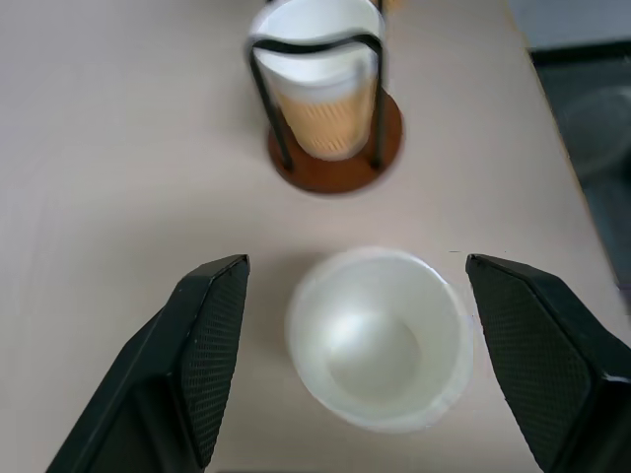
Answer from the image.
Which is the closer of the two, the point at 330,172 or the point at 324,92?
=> The point at 324,92
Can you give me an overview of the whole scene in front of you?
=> A pale, smooth tabletop fills most of the view, with a plain white round container near the gripper's dark fingers. Further back, a white and tan paper cup sits in a black-framed holder on a round brown base. The table's edge runs down the right side, with a darker area beyond it.
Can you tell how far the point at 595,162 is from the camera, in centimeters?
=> Around 42.0 cm
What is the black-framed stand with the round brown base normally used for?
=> It is normally used to hold a stack of cups upright.
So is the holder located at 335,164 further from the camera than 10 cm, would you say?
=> Yes
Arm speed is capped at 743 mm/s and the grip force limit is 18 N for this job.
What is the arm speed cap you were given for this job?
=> 743 mm/s
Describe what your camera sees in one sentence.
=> A round white bowl-like object sits between two dark gripper fingers on a pale tabletop, with a paper cup in a black-framed holder behind it.
